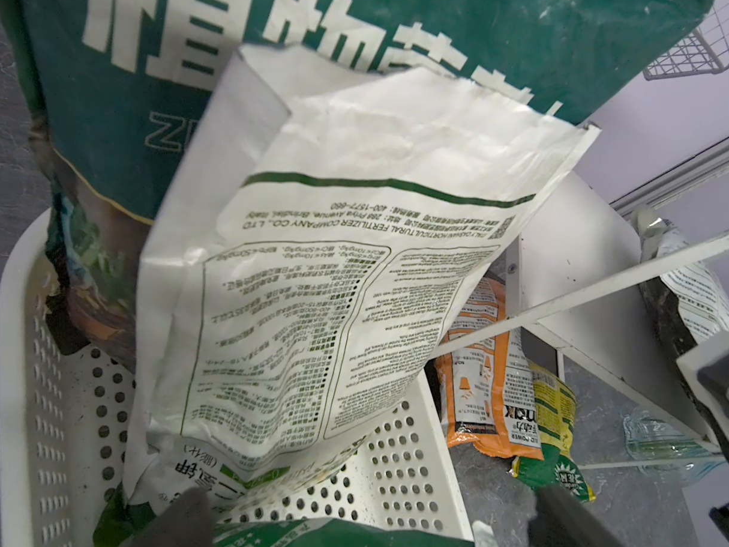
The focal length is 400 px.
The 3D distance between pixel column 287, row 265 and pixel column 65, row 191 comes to 7.8 cm.
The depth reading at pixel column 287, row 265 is 14.5 cm.
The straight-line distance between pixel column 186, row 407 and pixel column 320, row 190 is 11.5 cm.
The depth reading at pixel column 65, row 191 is 13.9 cm.
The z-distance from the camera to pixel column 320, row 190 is 11.9 cm.
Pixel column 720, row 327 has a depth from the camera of 31.1 cm.
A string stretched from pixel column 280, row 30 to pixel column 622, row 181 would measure 77.4 cm.
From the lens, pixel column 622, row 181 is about 70.7 cm away.
